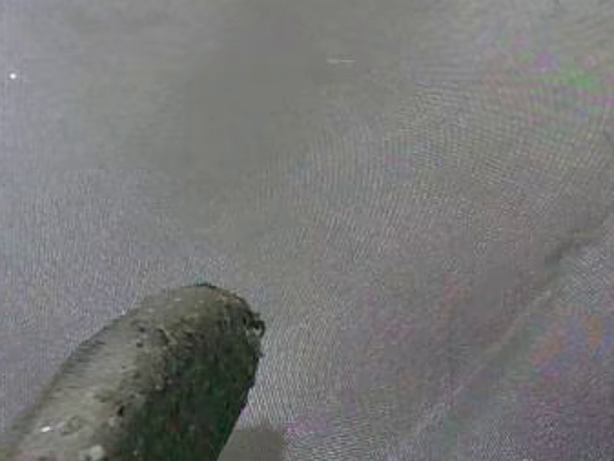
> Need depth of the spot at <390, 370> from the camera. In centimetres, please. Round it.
14 centimetres
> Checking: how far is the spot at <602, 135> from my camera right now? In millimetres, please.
178 millimetres
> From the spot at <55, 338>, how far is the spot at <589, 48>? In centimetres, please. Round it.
16 centimetres
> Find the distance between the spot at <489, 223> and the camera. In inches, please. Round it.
6 inches
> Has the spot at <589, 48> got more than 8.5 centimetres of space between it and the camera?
yep
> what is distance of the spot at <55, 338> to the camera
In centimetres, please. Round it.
15 centimetres
